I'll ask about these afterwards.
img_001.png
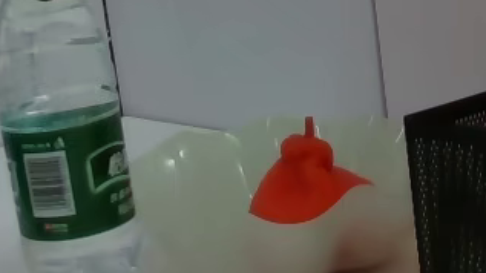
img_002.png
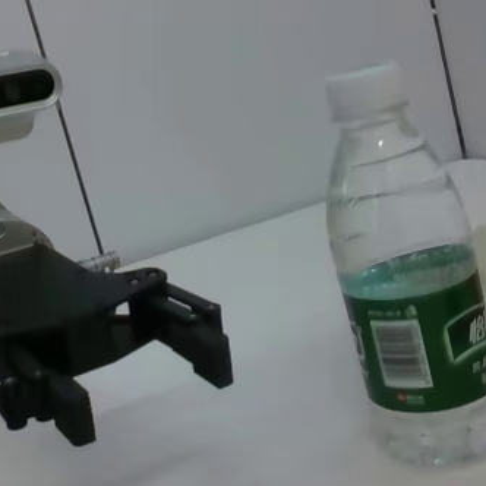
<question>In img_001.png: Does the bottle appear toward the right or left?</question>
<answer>Left.</answer>
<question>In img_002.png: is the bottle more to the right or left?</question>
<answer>Right.</answer>
